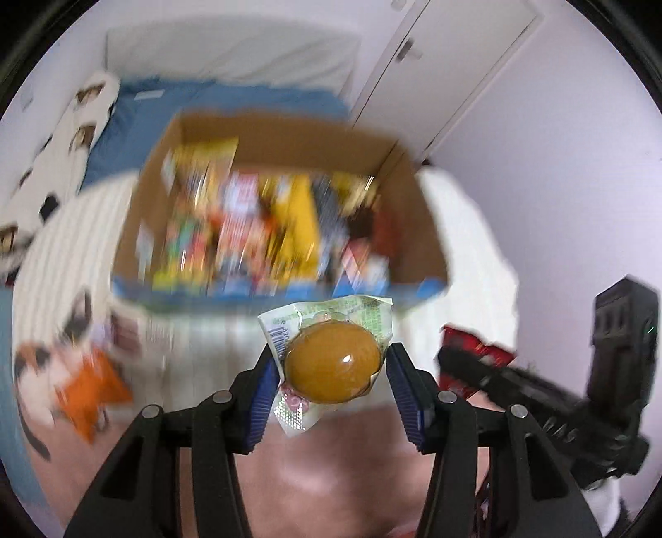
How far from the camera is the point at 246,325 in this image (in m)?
0.270

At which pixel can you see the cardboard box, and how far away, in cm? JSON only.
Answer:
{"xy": [137, 231], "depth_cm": 21.5}

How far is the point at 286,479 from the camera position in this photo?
0.751 ft

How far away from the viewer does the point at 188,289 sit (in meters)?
0.187

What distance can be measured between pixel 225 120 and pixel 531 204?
174.6cm

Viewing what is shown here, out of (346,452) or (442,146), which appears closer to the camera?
(346,452)

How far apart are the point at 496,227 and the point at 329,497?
188.1 centimetres

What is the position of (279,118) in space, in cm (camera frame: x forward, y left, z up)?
(28.9, 6.9, 21.6)

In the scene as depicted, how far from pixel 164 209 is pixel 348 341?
0.305 metres

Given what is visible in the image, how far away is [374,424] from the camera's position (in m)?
0.274

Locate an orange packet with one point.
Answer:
[89, 389]

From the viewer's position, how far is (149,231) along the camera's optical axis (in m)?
0.243

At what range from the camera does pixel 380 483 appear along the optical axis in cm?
25.0

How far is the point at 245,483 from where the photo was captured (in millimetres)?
209

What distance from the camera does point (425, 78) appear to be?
1275 millimetres

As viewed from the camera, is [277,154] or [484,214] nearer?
[277,154]

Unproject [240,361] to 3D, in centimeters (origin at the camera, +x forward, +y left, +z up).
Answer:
(25.6, 10.0, -9.0)

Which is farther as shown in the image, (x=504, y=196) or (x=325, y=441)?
(x=504, y=196)

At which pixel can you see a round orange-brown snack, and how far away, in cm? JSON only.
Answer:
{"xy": [333, 362], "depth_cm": 9.9}

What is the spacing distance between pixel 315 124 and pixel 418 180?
0.164 meters
